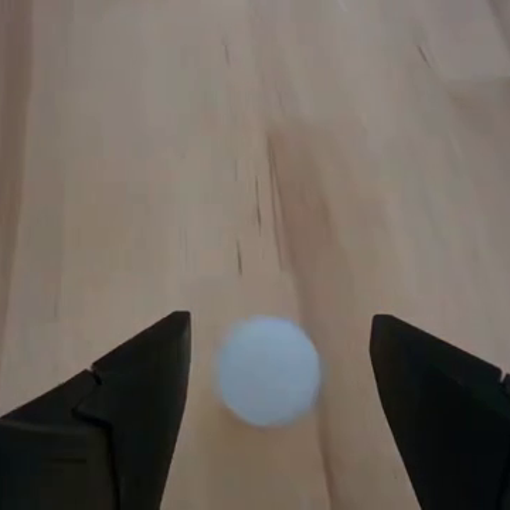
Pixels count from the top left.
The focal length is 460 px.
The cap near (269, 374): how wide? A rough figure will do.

0.03 meters

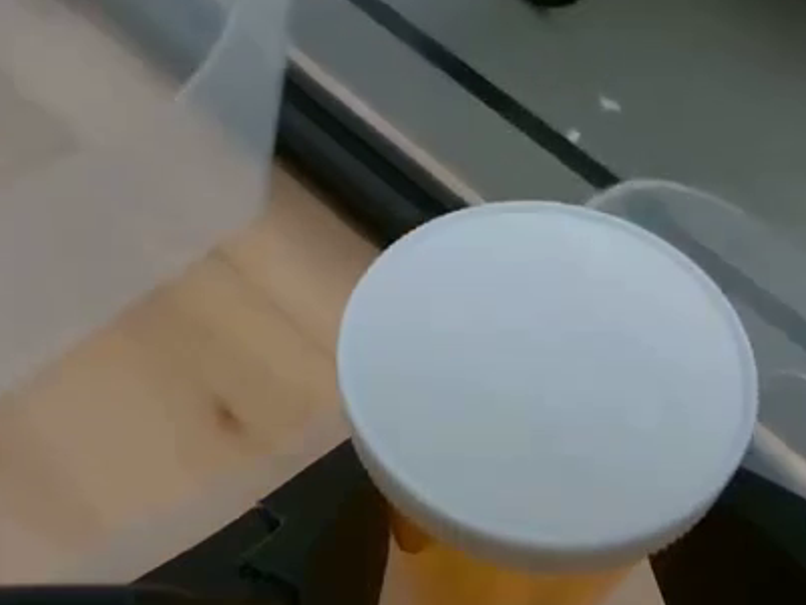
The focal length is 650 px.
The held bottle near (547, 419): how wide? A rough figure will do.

0.04 meters

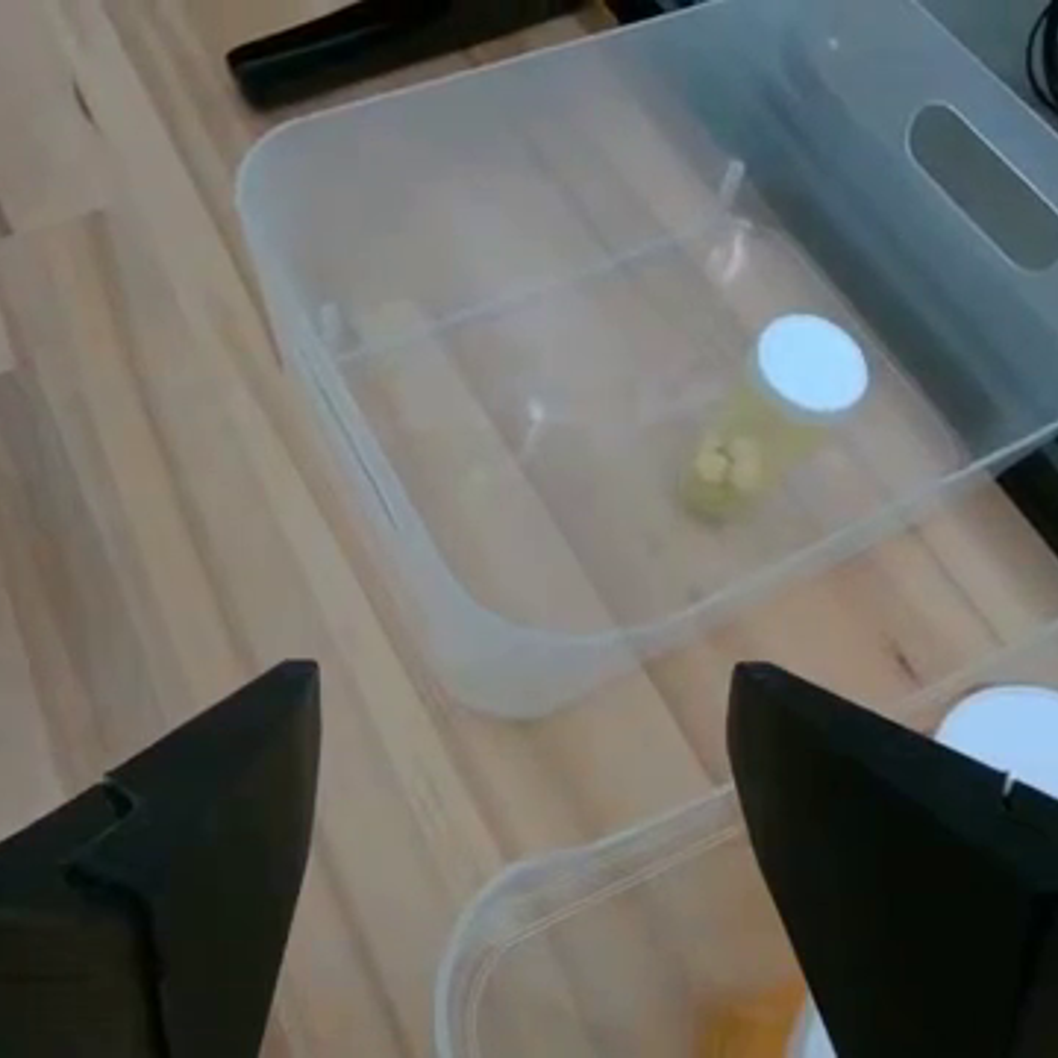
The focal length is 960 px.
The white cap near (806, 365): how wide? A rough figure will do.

0.03 meters

